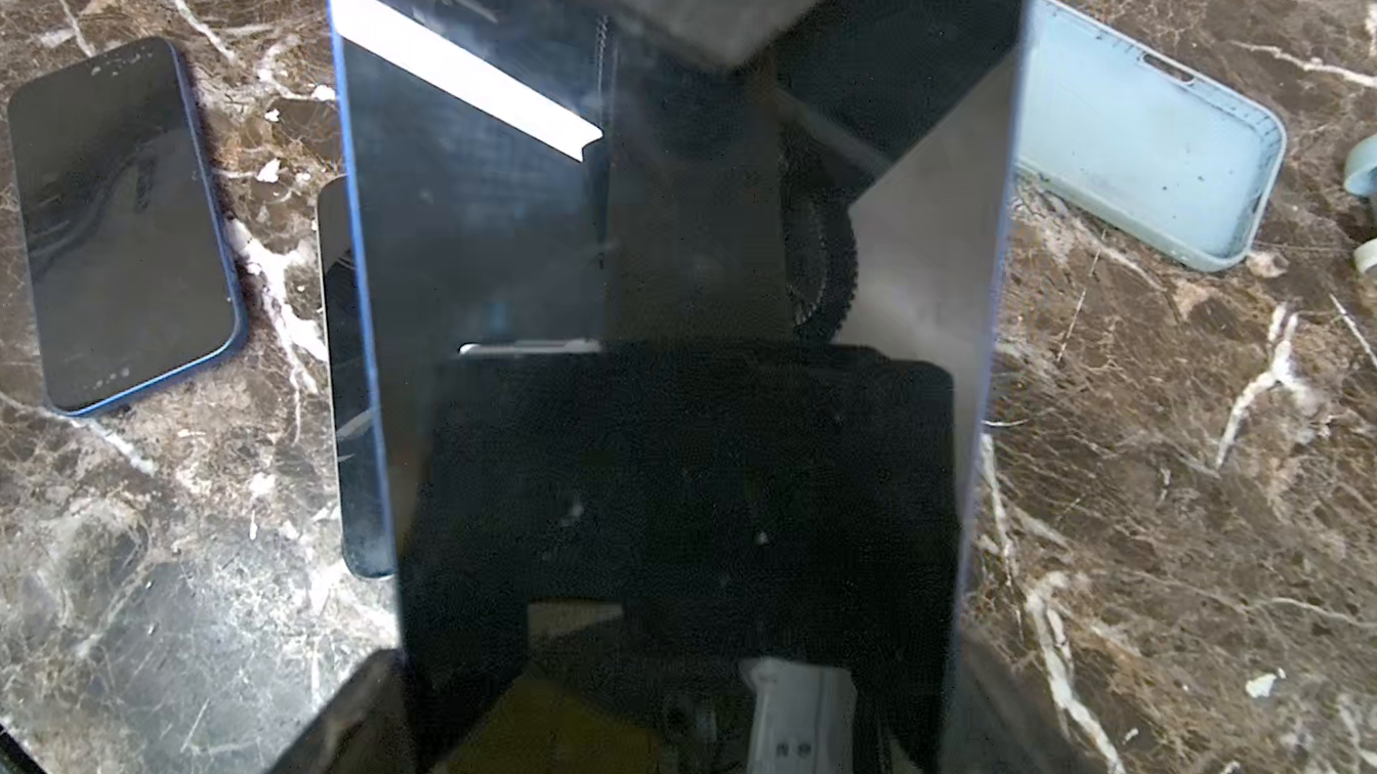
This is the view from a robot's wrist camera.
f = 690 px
Compared with the right side of the image, does the left side show more or less of the phone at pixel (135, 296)? Answer: more
Suppose you stand behind the camera facing the same way. Which shoulder, right or left, is the phone farther from? Answer: right
